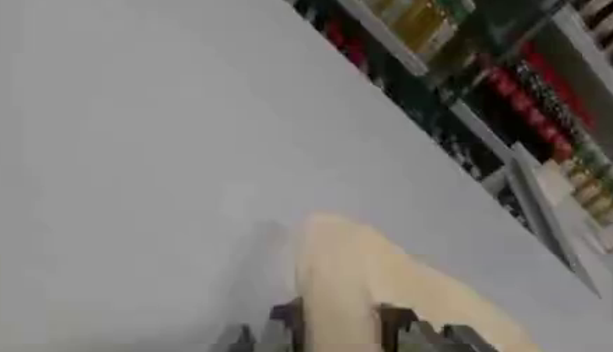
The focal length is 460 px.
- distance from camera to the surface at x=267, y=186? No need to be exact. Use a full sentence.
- The distance from the camera to the surface at x=267, y=186 is 0.28 m.
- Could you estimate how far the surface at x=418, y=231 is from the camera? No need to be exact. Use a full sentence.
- Looking through the camera, the surface at x=418, y=231 is about 0.40 m away.
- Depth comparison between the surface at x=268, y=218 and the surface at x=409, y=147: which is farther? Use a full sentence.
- Between the surface at x=268, y=218 and the surface at x=409, y=147, the one lying at greater depth is the surface at x=409, y=147.
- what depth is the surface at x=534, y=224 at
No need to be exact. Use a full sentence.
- The z-distance from the camera to the surface at x=534, y=224 is 1.03 m.
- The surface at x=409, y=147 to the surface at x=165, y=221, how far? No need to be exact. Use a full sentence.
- A straight line from the surface at x=409, y=147 to the surface at x=165, y=221 would be 0.37 m long.
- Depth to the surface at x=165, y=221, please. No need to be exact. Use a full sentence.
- The image puts the surface at x=165, y=221 at a depth of 0.21 m.
